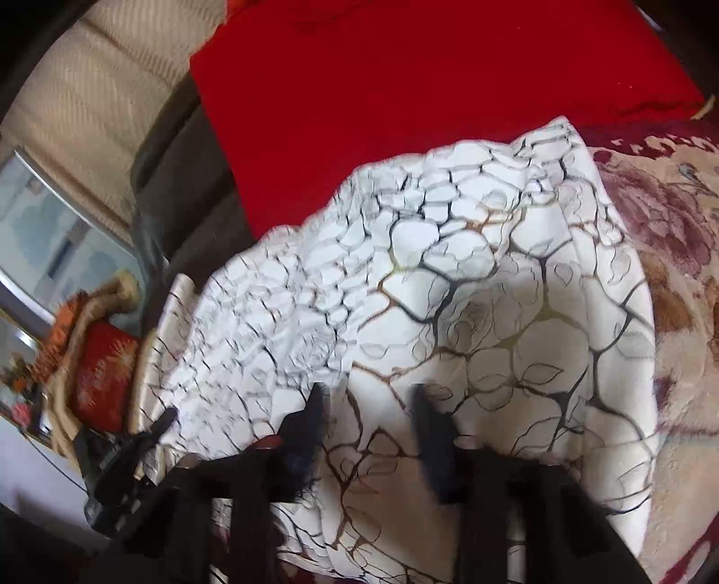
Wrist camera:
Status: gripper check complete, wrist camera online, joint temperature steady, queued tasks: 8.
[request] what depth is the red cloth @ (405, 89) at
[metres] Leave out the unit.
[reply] 0.280
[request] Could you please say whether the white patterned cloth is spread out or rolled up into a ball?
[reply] The white patterned cloth is spread out.
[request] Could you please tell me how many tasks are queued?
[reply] 8 tasks
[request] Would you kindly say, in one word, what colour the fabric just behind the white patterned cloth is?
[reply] Red
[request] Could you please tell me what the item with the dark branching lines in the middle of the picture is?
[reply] A white patterned cloth
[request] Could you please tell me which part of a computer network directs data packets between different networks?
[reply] A router
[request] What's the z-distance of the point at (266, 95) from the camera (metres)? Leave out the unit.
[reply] 0.333
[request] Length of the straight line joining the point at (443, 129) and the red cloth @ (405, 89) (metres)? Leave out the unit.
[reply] 0.081
